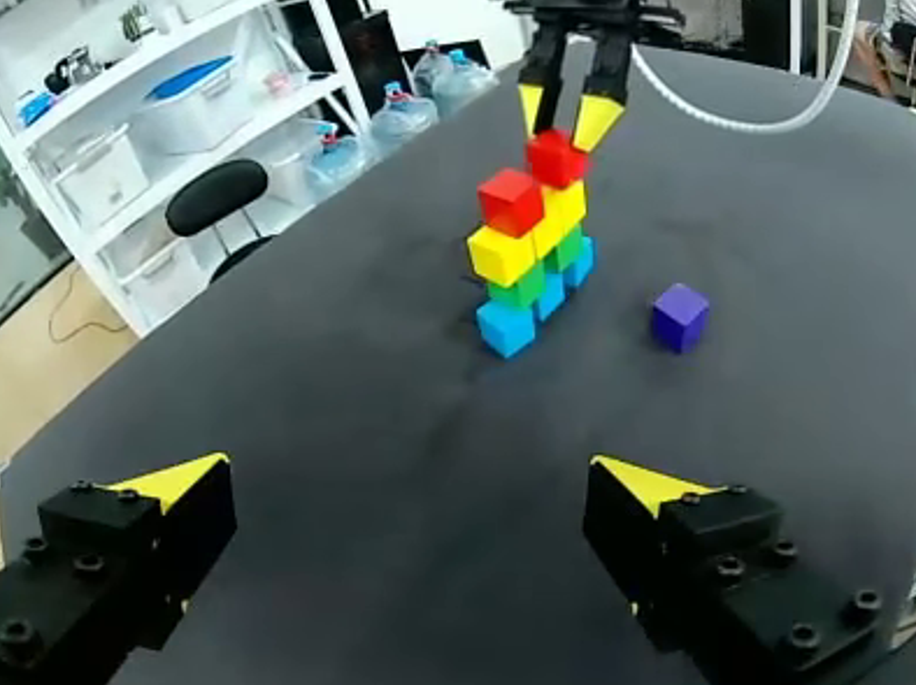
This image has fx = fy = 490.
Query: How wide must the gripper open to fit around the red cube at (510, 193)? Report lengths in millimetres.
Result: Approx. 40 mm.
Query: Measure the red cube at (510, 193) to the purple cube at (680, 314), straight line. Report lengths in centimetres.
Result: Approx. 14.2 cm.
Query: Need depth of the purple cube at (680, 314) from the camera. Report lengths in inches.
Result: Approx. 11.5 in.
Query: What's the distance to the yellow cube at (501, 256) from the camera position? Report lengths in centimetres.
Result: Approx. 30.4 cm.
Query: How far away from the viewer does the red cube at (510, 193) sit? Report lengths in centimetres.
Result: Approx. 29.4 cm.
